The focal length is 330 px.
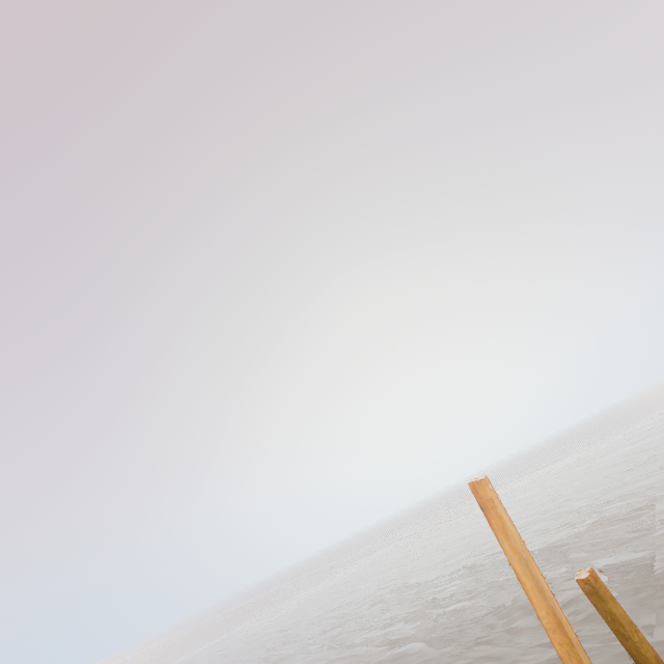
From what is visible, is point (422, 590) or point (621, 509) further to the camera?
point (422, 590)

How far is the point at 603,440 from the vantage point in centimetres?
7856

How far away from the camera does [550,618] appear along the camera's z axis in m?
5.07

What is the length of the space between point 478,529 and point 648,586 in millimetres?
35076

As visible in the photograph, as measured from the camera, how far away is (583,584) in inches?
306

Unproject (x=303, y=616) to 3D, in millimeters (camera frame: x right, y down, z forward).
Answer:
(-3765, 37583, 43812)

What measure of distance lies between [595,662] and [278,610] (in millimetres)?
70646

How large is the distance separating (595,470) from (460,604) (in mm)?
35730

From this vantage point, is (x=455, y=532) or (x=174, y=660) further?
(x=174, y=660)

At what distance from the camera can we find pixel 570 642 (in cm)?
488

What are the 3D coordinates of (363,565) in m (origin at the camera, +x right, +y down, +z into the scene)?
(6.38, 47.17, 66.94)

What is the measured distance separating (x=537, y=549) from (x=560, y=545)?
2041mm

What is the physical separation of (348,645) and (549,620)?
84.9ft

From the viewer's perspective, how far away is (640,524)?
19328mm

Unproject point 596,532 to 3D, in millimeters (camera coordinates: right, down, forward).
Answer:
(17136, 13029, 21547)

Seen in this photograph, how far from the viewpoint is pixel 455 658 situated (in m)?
14.8

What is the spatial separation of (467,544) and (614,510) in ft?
61.2

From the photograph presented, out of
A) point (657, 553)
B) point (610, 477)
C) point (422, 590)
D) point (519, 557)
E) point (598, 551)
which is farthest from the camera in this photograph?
point (610, 477)

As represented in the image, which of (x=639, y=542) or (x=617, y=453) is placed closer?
(x=639, y=542)

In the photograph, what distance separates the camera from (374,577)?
154 ft

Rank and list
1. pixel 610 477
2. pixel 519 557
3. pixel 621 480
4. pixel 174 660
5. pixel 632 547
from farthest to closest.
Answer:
pixel 174 660 > pixel 610 477 > pixel 621 480 > pixel 632 547 > pixel 519 557

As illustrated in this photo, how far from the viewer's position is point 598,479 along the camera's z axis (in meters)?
37.4

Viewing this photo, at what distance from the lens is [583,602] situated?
46.6 ft
